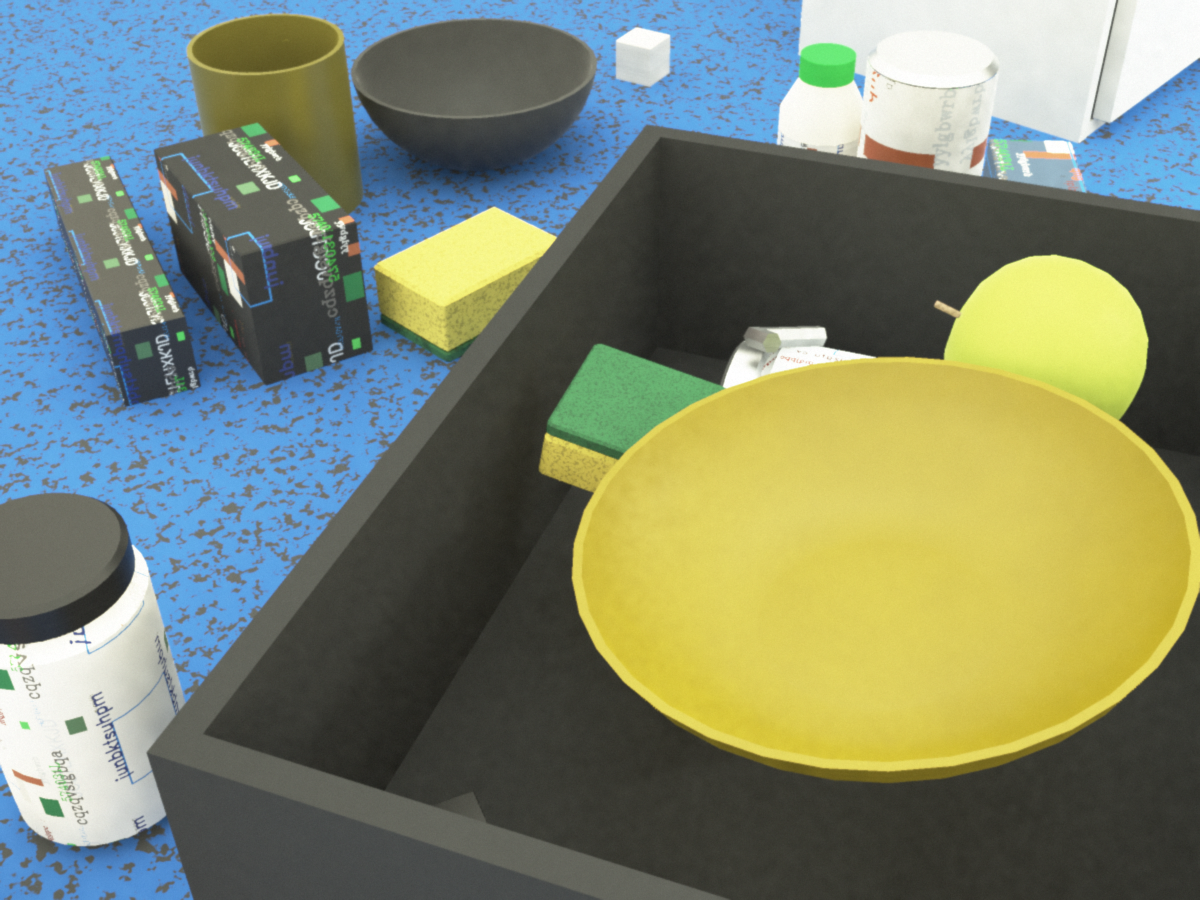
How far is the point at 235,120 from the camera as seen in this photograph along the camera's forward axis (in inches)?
31.10

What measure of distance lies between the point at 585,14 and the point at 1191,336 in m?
0.612

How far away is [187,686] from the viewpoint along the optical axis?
0.555 metres

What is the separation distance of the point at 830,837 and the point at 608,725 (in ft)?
0.302

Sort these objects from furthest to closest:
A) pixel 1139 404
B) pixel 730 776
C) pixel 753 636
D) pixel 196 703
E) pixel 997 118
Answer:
pixel 997 118, pixel 1139 404, pixel 730 776, pixel 753 636, pixel 196 703

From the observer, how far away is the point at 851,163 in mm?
635

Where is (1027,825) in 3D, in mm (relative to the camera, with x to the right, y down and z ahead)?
(149, 131, 496)

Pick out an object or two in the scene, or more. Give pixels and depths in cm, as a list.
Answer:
- box [266, 251]: 67.1 cm

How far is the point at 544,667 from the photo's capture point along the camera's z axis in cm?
55.7

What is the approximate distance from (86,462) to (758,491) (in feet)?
1.104

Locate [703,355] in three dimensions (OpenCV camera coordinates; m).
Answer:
(0.053, -0.048, 0.723)

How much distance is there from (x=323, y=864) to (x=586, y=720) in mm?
172

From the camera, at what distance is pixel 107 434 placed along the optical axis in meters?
0.682

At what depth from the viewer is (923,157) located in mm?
726

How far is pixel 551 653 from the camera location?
562 millimetres

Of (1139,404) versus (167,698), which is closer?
(167,698)

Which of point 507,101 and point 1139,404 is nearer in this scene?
point 1139,404

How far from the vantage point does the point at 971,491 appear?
1.618ft
